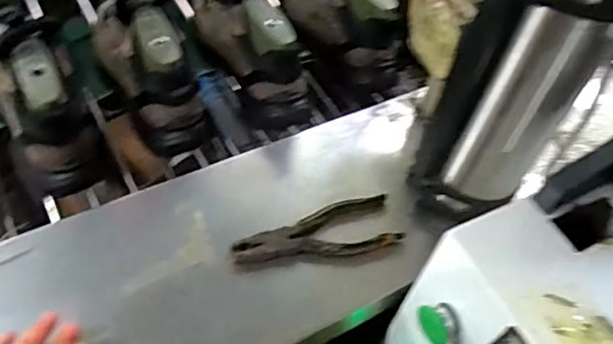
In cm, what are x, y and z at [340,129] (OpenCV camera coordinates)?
(4.6, -5.7, 76.7)

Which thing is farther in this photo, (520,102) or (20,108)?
(20,108)

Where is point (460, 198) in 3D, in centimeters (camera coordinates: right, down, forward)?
(18.6, 3.2, 68.7)

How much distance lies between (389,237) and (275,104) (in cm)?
24.2

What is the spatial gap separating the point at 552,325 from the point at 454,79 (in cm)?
25.1

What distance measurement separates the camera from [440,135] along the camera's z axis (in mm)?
625

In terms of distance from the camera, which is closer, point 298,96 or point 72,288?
point 72,288

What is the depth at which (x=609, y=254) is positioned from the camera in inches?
19.91

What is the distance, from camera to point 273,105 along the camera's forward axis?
0.757 m

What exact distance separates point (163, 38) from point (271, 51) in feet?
0.432

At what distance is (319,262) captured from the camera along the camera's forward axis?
0.624m

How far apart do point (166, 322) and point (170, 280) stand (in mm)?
48

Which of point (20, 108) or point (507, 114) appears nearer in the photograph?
point (507, 114)

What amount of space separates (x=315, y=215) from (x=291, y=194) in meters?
0.043

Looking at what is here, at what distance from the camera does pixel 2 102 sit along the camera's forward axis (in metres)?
0.664

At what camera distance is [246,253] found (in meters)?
0.613

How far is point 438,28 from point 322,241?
10.40 inches

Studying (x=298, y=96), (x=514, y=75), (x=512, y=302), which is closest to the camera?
(x=512, y=302)

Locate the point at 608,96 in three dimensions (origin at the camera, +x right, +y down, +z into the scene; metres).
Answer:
(0.476, -0.119, 0.898)

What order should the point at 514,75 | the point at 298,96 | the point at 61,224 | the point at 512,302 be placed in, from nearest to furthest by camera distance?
the point at 512,302, the point at 514,75, the point at 61,224, the point at 298,96

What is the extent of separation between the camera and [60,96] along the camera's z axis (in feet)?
2.034

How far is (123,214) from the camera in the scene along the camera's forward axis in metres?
0.655

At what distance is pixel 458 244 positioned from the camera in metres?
0.491
